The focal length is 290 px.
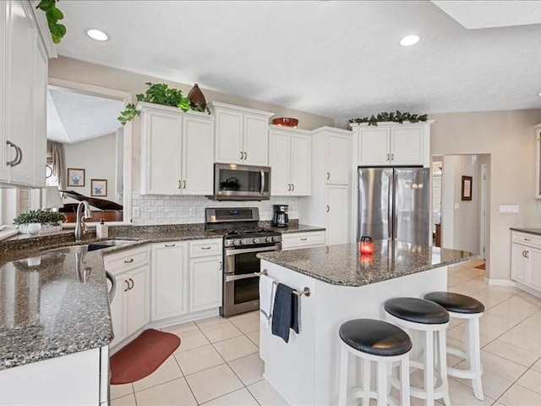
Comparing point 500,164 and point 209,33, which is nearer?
point 209,33

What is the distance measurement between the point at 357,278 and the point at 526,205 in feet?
15.0

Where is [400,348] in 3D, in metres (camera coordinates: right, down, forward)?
(0.65, 0.72, 1.43)

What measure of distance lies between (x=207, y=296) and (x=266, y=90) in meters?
2.65

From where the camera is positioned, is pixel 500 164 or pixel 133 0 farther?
pixel 500 164

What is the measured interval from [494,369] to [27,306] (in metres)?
3.11

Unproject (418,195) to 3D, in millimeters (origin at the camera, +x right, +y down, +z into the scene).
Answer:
(2134, -103, 4137)

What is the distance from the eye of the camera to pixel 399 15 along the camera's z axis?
85.0 inches

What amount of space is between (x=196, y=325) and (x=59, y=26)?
2778mm

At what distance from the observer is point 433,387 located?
5.69 ft

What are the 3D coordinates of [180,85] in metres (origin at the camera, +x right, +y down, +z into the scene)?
(-1.12, -1.45, 3.56)

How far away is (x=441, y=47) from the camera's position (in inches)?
103

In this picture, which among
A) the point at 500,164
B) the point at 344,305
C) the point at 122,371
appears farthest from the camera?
the point at 500,164

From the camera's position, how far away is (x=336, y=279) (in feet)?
5.03

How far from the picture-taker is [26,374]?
715 millimetres

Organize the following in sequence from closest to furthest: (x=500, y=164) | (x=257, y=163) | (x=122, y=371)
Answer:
(x=122, y=371), (x=257, y=163), (x=500, y=164)

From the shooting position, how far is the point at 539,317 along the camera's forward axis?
11.0ft

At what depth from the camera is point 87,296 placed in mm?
1118

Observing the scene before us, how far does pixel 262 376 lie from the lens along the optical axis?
2.19 metres

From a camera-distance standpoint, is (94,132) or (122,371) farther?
(94,132)

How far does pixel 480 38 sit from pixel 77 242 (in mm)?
3902

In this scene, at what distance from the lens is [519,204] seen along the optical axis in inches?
176

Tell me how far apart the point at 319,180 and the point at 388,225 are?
3.97 ft
